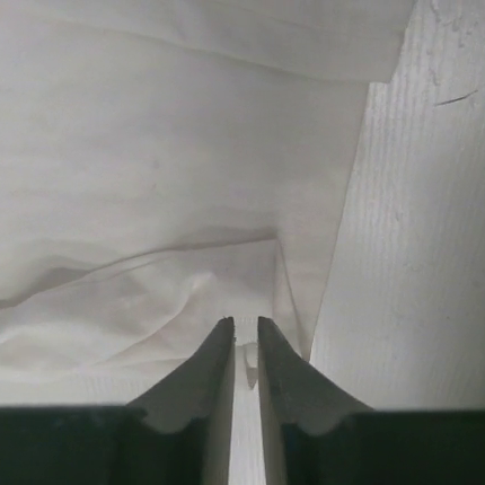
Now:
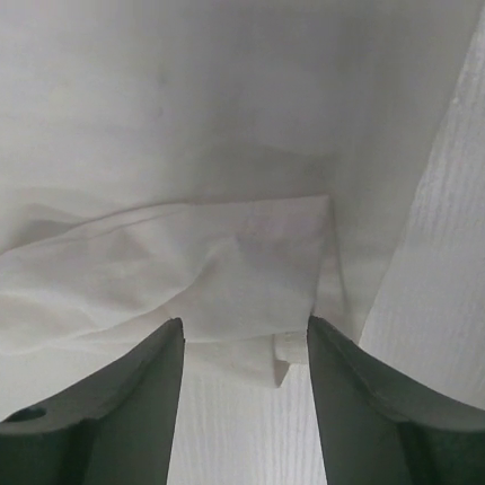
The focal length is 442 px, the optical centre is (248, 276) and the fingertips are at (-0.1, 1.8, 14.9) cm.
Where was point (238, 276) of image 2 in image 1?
[216, 303]
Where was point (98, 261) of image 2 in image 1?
[107, 297]
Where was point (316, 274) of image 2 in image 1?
[272, 298]
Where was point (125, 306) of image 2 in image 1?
[130, 332]
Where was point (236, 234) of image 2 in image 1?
[212, 271]
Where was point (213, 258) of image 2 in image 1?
[196, 290]
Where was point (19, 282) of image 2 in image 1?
[43, 318]
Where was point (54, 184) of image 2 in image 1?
[73, 240]
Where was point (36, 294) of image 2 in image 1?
[57, 327]
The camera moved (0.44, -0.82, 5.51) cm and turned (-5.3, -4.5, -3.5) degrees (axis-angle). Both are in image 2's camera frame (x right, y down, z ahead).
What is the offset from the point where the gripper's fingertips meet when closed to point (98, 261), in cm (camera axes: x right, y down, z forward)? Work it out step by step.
Same point in image 1: (107, 297)
Lens distortion: small
Without the rotation = (107, 297) rotated by (5.3, 4.5, 3.5) degrees = (145, 249)
Disparity in x = 145 - 98 = 47 px
Pixels from centre = 145 - 248 = -103 px
Depth = (focal length × move right - pixels from centre × move ahead) / disparity = (442 × 0.44 - (-103) × 5.51) / 47 = (194.48 - (-567.53)) / 47 = 762.01 / 47 = 16.2 cm
Right of the camera = (x - centre x) × depth / focal length = (98 - 248) × 16.2 / 442 = -5.5 cm
Down from the camera = (y - centre y) × depth / focal length = (261 - 276) × 16.2 / 442 = -0.5 cm
From the fingertips = (right, down, depth) - fingertips = (-5.5, -0.5, 16.2) - (-0.1, 1.8, 14.9) = (-5.4, -2.3, 1.3) cm
Would the fingertips close on that exact spot? no
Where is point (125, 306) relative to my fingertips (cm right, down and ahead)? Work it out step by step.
Same point in image 1: (130, 332)
Lens distortion: small
Without the rotation = (130, 332) rotated by (5.3, 4.5, 3.5) degrees = (165, 284)
Disparity in x = 165 - 125 = 40 px
Pixels from centre = 165 - 248 = -83 px
Depth = (focal length × move right - pixels from centre × move ahead) / disparity = (442 × 0.44 - (-83) × 5.51) / 40 = (194.48 - (-457.33)) / 40 = 651.81 / 40 = 16.3 cm
Right of the camera = (x - centre x) × depth / focal length = (125 - 248) × 16.3 / 442 = -4.5 cm
Down from the camera = (y - centre y) × depth / focal length = (306 - 276) × 16.3 / 442 = 1.1 cm
From the fingertips = (right, down, depth) - fingertips = (-4.5, 1.1, 16.3) - (-0.1, 1.8, 14.9) = (-4.4, -0.7, 1.4) cm
Would the fingertips close on that exact spot? maybe
